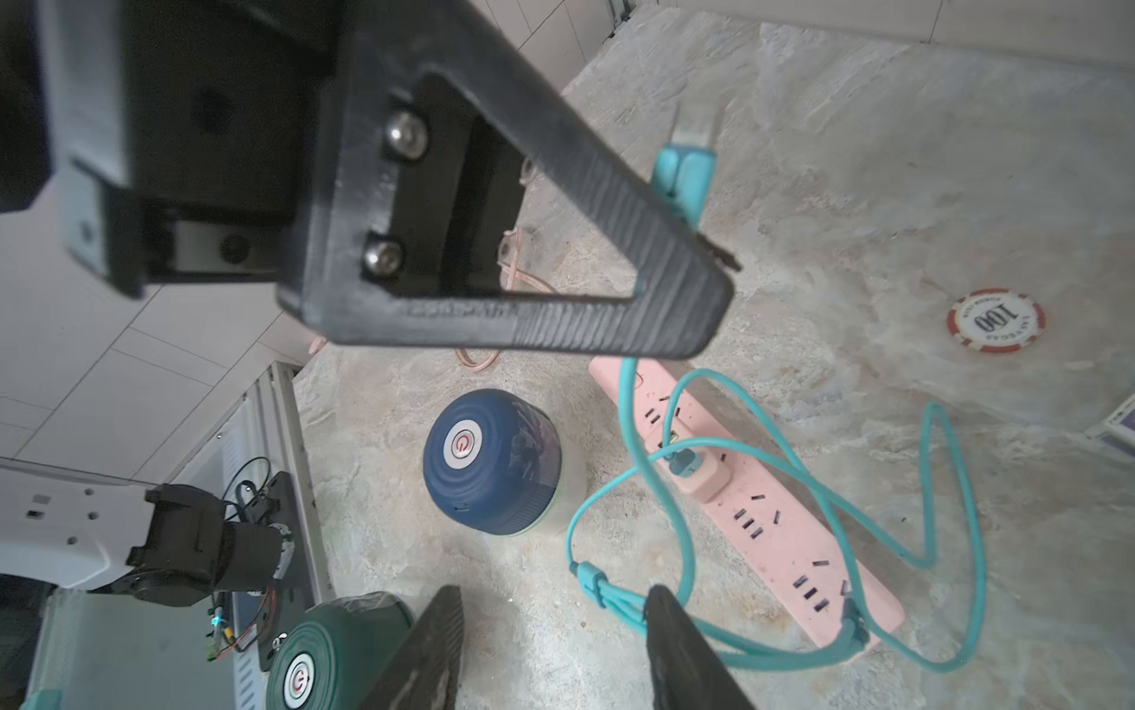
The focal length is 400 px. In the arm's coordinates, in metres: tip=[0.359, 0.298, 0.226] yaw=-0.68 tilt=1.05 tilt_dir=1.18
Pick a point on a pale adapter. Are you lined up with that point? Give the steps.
Pale adapter: at (707, 477)
Where the gripper would land if it went straight down: (693, 615)
Error right in the picture ≈ 0.028 m
Error up in the picture ≈ 0.060 m
Picture right, in the arm's axes = (cos(yaw), sin(yaw)) = (cos(-0.68), sin(-0.68)) = (0.778, -0.629)
Picture up, in the arm's axes = (-sin(yaw), cos(yaw)) = (0.629, 0.778)
Move = error right × picture right + error up × picture up = 0.028 × (0.778, -0.629) + 0.060 × (0.629, 0.778) = (0.060, 0.029) m
Target = tip + move = (0.359, 0.298) + (0.060, 0.029) = (0.419, 0.327) m
Length of the move = √(0.060² + 0.029²) = 0.067 m
Lined up (within 0.02 m)? 0.067 ≥ 0.02, so no
